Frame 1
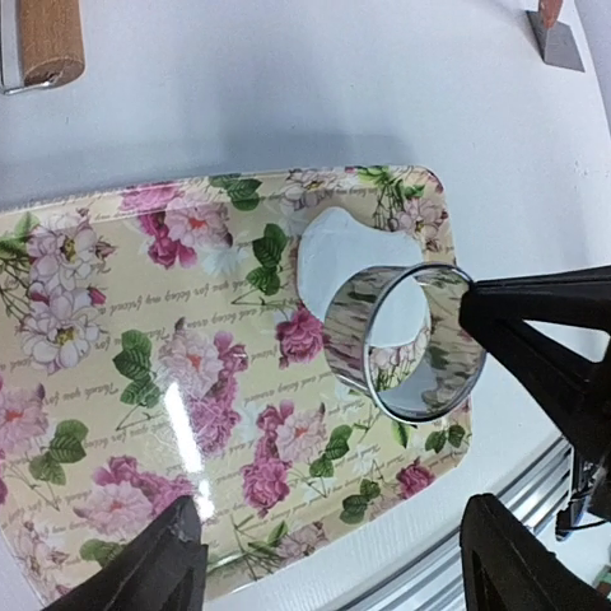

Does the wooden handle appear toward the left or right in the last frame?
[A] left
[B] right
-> [A]
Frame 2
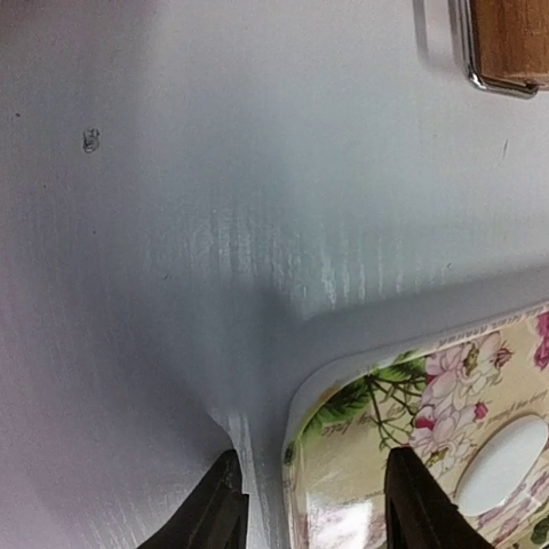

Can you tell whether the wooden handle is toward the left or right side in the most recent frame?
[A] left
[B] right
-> [B]
